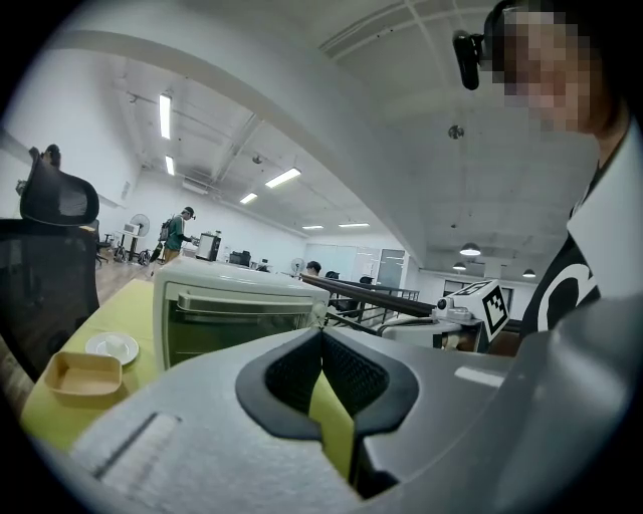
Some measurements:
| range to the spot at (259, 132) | 2579 mm |
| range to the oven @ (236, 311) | 254 mm |
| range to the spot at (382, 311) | 3014 mm |
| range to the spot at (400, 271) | 4857 mm |
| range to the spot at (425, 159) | 2019 mm |
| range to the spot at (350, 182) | 1736 mm |
